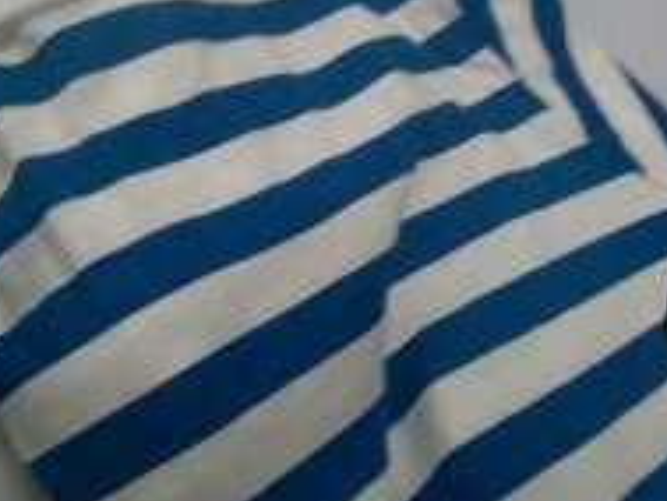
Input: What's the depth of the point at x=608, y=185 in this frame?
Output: 161 mm from the camera.
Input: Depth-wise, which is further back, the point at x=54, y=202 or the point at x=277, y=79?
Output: Probably the point at x=277, y=79.
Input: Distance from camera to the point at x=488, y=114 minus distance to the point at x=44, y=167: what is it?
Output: That's about 52 mm.
